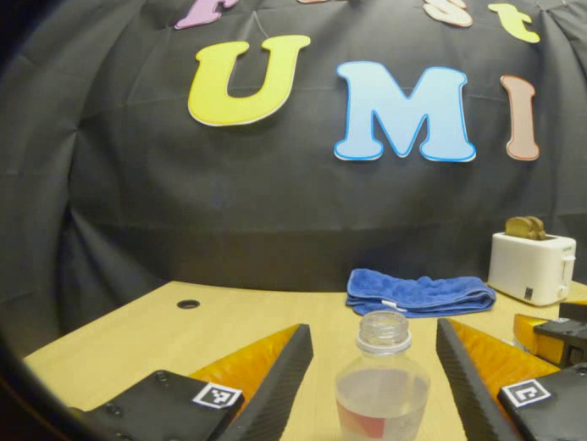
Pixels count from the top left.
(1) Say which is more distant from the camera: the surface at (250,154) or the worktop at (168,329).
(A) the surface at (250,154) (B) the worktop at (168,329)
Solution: A
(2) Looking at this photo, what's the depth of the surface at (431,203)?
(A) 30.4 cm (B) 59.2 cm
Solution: B
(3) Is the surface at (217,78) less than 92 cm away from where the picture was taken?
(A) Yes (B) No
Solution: A
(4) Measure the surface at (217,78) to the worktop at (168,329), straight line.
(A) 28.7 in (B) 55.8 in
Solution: A
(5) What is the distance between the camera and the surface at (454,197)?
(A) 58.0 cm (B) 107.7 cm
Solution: A
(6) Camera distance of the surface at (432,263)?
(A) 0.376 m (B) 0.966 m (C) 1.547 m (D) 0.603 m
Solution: D
